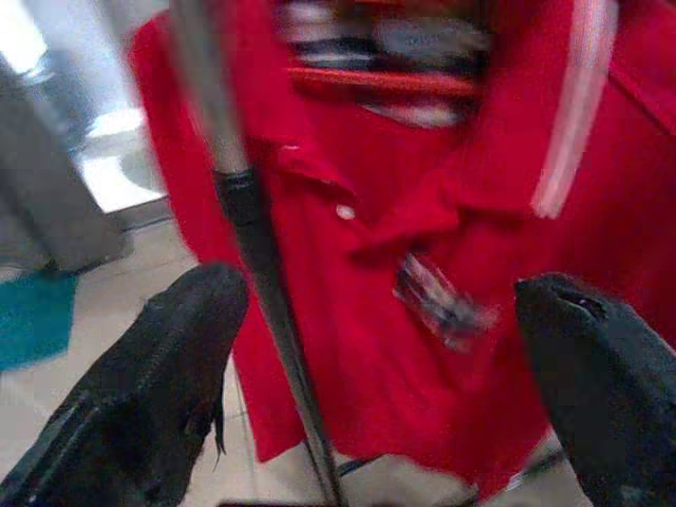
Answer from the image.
[request] Checking: how far is the surface at (445, 255) from my camera right now?
a) 52.2 cm
b) 34.2 cm
c) 22.3 cm
[reply] b
[request] Kindly provide the distance between the black upright pole at (258, 265) and the surface at (455, 224).
a) 19.9 cm
b) 13.9 cm
[reply] b
[request] Not the pixel distance, the real one: how far is the surface at (445, 255) from the surface at (175, 427)?
a) 53.3 cm
b) 16.1 cm
c) 29.3 cm
d) 96.9 cm
[reply] c
[request] The surface at (586, 81) or the black upright pole at (258, 265): which one is nearer the camera?
a) the black upright pole at (258, 265)
b) the surface at (586, 81)
[reply] b
[request] I want to know how far the surface at (526, 251) is from the camera.
a) 19.5 cm
b) 30.5 cm
[reply] b
[request] Which is nearer in depth, the surface at (455, 224) or the surface at (246, 237)?
a) the surface at (455, 224)
b) the surface at (246, 237)
[reply] b
[request] what depth is the surface at (620, 99) at
a) 24.3 cm
b) 17.2 cm
[reply] a
[request] Is it more than 4 cm from the camera to the surface at (175, 427)?
a) Yes
b) No
[reply] a
